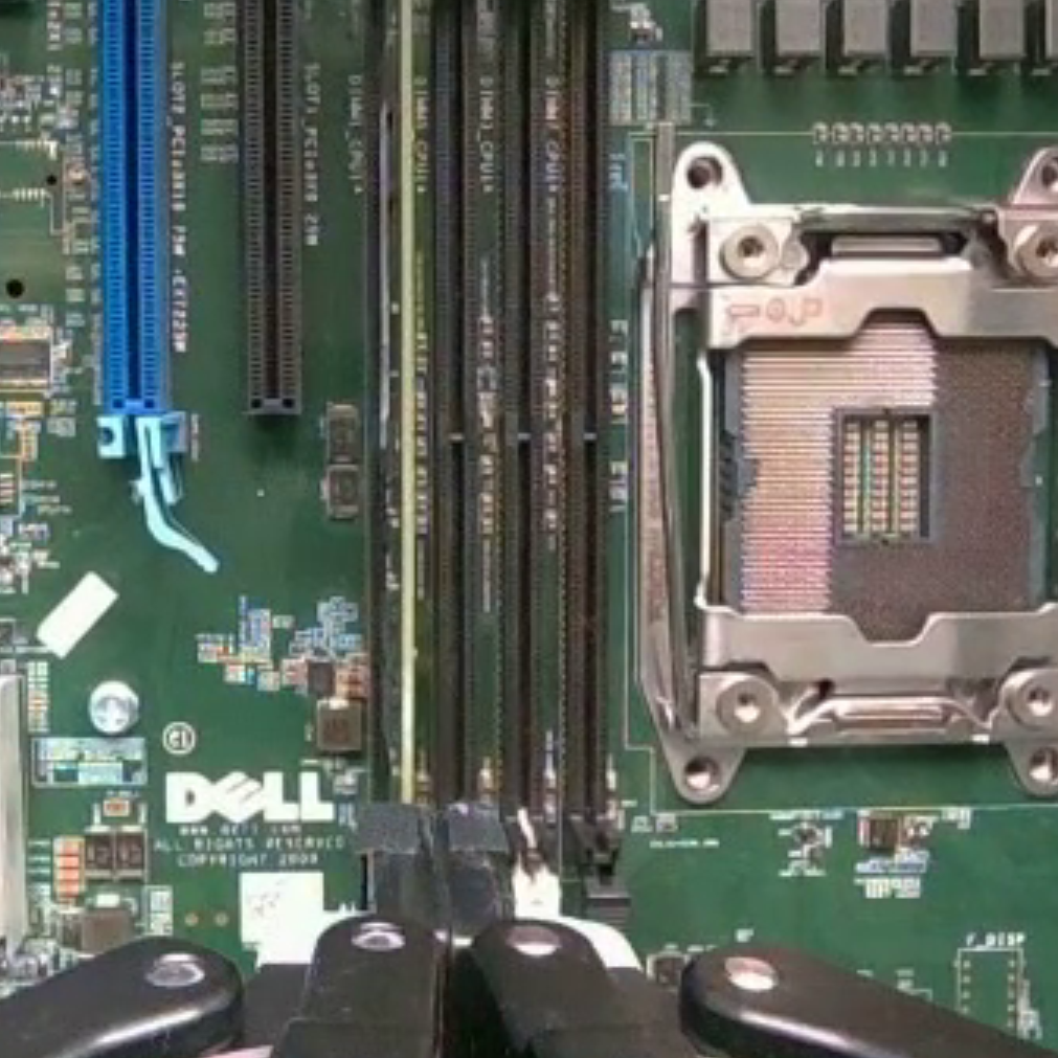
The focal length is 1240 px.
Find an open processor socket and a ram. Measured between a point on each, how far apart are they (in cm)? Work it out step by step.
Open processor socket: pixel (890, 466), depth ≈ 19.5 cm
Ram: pixel (412, 318), depth ≈ 17.4 cm
Difference across the image ≈ 8.0 cm
Depth difference = 19.5 - 17.4 = 2.1 cm
Straight-line distance = sqrt(difference across the image^2 + depth difference^2) = sqrt(8.0^2 + 2.1^2) = 8.3 cm
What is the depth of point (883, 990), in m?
0.099
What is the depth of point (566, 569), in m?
0.195
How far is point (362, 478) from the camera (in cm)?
19.5
